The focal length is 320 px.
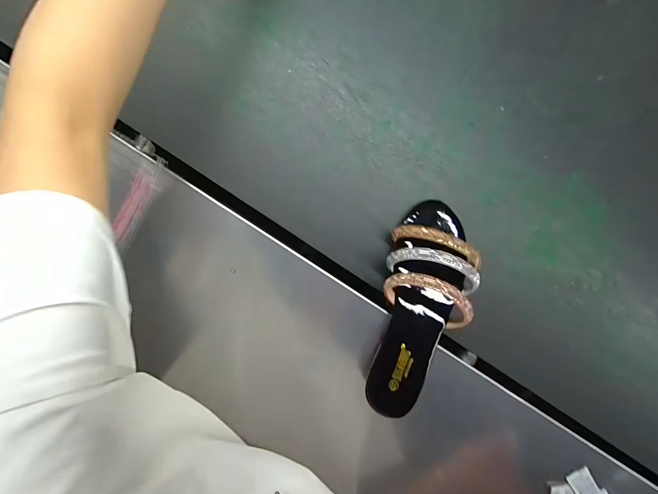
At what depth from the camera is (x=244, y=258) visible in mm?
477

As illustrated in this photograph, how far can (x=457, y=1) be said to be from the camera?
1.207 feet

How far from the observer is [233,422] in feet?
1.37

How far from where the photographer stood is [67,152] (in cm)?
20.2

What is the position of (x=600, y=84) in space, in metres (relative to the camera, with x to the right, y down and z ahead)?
(0.336, -0.201, 0.397)

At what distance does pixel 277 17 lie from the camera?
0.37 m

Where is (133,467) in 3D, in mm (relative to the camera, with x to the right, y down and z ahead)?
(-102, 115, 168)

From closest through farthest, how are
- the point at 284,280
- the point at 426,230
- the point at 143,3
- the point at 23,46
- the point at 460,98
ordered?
the point at 23,46, the point at 143,3, the point at 426,230, the point at 460,98, the point at 284,280

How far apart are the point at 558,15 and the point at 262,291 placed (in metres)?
0.52

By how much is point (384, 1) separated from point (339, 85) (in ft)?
0.36

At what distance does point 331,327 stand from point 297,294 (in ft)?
0.25

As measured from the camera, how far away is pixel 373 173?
0.39 meters

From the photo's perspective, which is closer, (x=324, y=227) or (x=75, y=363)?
(x=75, y=363)

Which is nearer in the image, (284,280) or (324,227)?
(324,227)

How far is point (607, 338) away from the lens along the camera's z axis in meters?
0.43

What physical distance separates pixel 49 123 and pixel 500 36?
0.46 meters

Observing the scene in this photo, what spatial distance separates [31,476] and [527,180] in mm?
488

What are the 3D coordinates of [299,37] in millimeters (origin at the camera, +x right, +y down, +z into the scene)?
(-35, -245, 377)

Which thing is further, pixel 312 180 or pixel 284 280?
pixel 284 280

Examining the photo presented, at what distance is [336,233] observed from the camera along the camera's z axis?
402 mm

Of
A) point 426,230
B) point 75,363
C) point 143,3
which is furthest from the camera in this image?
point 426,230

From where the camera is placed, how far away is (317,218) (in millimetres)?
402
